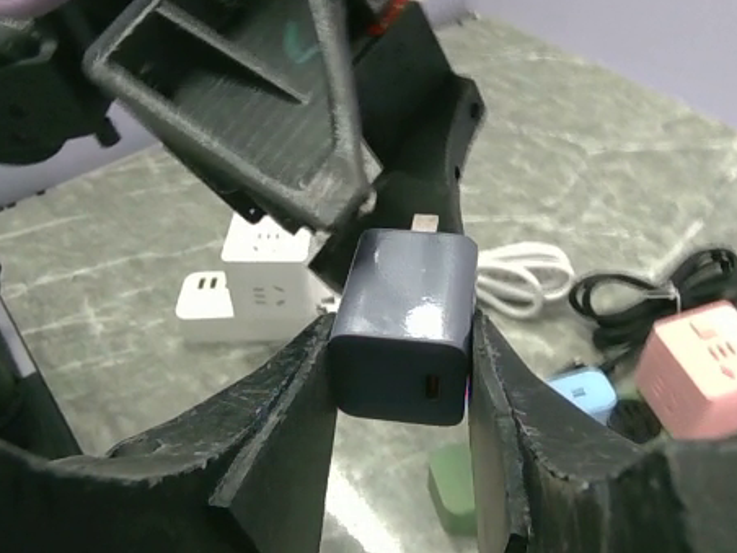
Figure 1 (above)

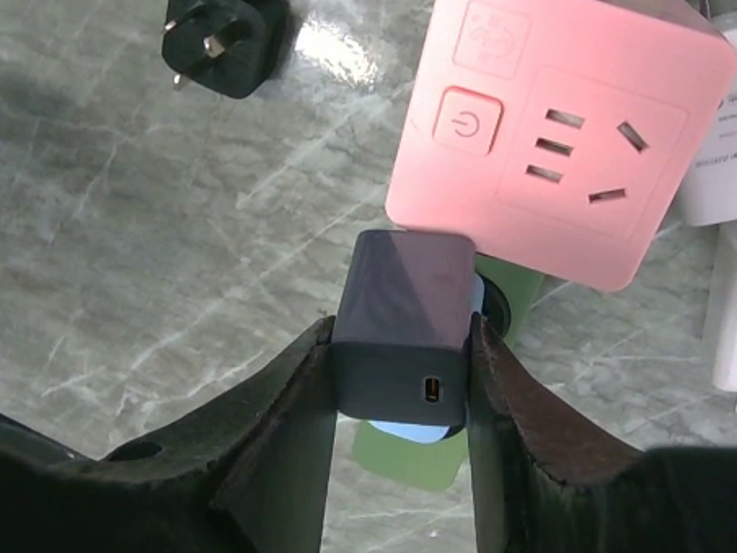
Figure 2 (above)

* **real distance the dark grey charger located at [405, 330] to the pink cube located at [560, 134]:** 0.05 m.
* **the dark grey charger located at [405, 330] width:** 0.03 m.
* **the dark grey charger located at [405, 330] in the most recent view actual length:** 0.04 m.
